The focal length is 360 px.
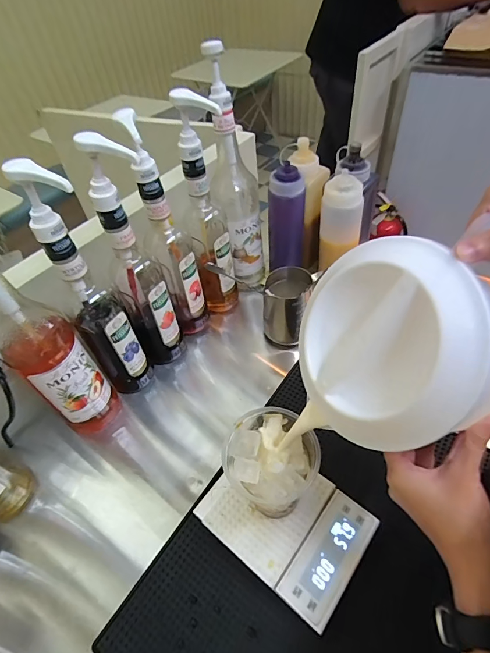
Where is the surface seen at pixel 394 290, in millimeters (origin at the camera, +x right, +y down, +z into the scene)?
(107, -26, 257)

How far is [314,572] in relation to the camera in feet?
1.288

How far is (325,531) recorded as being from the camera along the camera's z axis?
41.7 cm

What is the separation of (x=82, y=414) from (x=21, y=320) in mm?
172

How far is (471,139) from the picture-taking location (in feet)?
3.950

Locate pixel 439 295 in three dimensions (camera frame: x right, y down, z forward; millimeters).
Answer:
(124, -20, 230)

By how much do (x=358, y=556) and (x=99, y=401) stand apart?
40.1 centimetres

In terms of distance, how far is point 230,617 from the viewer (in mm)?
397

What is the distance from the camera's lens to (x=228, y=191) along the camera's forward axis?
625mm

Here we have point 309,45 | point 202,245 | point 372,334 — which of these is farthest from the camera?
point 309,45

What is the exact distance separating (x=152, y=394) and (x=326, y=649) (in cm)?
41.9

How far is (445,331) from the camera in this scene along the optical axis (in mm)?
227

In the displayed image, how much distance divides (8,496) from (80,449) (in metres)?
0.207

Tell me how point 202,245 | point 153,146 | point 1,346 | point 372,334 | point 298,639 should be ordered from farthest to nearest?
point 153,146 > point 202,245 > point 1,346 > point 298,639 > point 372,334

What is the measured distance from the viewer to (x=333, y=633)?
38.3 centimetres

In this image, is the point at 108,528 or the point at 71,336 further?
the point at 108,528

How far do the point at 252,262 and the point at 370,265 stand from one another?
1.434 feet

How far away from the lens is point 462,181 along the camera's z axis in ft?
4.375

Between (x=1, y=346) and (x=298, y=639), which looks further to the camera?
(x=1, y=346)

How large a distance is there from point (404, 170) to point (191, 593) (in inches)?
58.91

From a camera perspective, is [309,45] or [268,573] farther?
[309,45]

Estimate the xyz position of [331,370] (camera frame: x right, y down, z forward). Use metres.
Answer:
(0.072, 0.036, 0.298)

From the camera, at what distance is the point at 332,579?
389 mm
